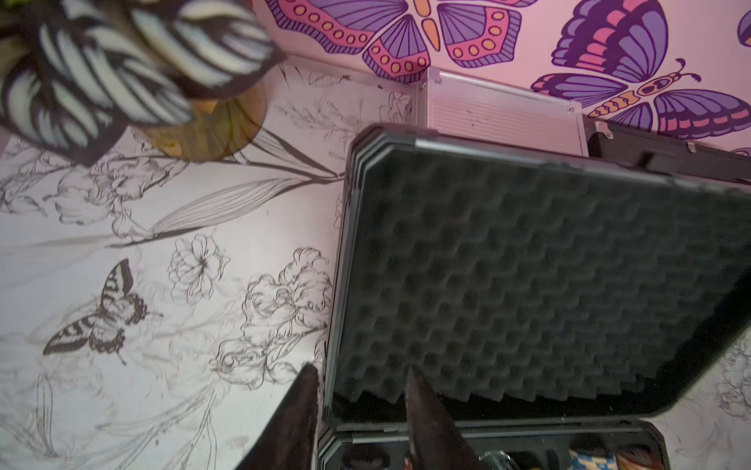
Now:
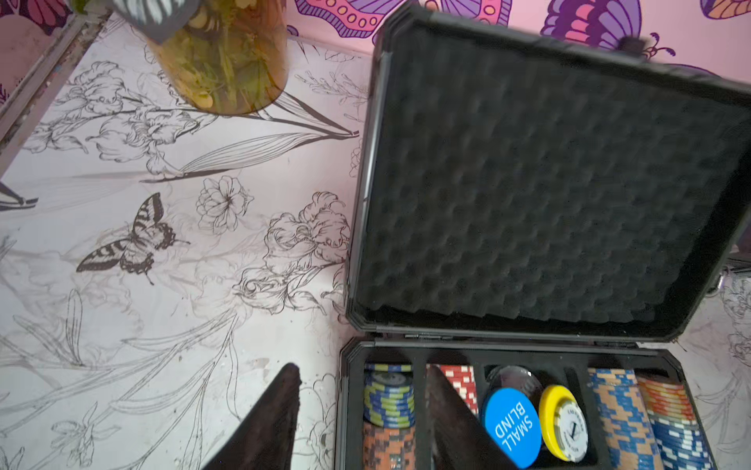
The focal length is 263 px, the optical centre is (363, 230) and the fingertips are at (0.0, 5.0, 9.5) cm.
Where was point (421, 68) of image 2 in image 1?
[403, 179]
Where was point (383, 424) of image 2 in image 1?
out of view
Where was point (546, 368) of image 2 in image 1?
[527, 451]
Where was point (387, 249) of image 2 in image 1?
[367, 346]
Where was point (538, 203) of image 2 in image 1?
[532, 298]
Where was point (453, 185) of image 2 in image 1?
[440, 286]
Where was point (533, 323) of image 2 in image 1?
[518, 407]
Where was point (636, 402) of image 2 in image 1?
out of view
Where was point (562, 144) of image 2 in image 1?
[565, 244]
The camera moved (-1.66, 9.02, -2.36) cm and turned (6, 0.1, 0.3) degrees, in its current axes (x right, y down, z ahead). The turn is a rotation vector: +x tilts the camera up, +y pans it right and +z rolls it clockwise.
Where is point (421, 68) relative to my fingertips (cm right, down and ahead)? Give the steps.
Match in image 1: (403, 179)
Lens distortion: small
With the camera's turn undone = (403, 179) rotated by (-6, -0.1, -0.3) degrees = (402, 207)
Parallax in y = 207 - 68 = 139 px
Pixels from centre = 207 - 230 = -23 px
Depth = (focal length · move down - pixels from centre · move ahead) / parallax = (263 · 9.02 - (-23) · (-2.36)) / 139 = (2372.26 - 54.28) / 139 = 2317.98 / 139 = 16.7 cm
Right of the camera ≈ 3.7 cm
Down from the camera ≈ -9.6 cm
Offset = (right, down, depth) - fingertips = (3.7, -9.6, 16.7) - (0.0, 5.0, 9.5) = (3.7, -14.6, 7.2) cm
Would closing now pinch that exact spot? no
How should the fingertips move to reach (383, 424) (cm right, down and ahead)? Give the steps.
Match in image 1: out of view, so can't triangulate
Depth by eye ≈ 18.2 cm
Right of the camera ≈ 1.4 cm
Down from the camera ≈ 12.6 cm
Offset = (right, down, depth) - fingertips = (1.4, 12.6, 18.2) - (0.0, 5.0, 9.5) = (1.4, 7.6, 8.7) cm
Would closing now pinch that exact spot? no
